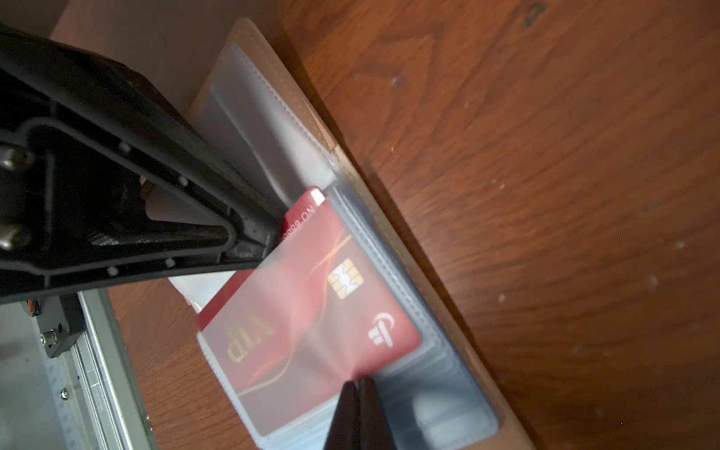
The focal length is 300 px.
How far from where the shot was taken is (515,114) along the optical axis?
0.235ft

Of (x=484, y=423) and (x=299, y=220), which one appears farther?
(x=299, y=220)

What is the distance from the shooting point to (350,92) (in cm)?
9.4

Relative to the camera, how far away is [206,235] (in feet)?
0.346

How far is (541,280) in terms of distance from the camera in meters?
0.072

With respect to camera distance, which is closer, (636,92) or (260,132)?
(636,92)

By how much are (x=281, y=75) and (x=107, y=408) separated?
264mm

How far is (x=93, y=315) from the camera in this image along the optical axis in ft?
0.741

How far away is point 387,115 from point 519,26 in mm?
37

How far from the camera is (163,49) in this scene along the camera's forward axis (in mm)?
141

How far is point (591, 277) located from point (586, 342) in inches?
0.58

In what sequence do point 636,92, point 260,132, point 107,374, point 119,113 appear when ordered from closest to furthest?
point 636,92 < point 119,113 < point 260,132 < point 107,374

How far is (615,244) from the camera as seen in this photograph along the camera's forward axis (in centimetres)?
6.4

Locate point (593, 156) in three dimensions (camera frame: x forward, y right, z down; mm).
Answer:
(65, 51, -14)

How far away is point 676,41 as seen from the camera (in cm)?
5.7

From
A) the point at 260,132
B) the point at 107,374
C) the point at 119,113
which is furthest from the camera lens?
the point at 107,374

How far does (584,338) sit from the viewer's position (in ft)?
0.226

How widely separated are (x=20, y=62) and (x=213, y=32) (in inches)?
2.69

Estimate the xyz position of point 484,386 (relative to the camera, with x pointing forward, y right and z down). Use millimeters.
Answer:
(79, 34, 41)

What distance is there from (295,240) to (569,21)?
91mm

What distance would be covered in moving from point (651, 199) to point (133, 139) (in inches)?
4.85

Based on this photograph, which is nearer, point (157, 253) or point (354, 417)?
point (354, 417)

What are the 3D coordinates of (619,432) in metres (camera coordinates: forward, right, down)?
(0.067, 0.061, 0.045)
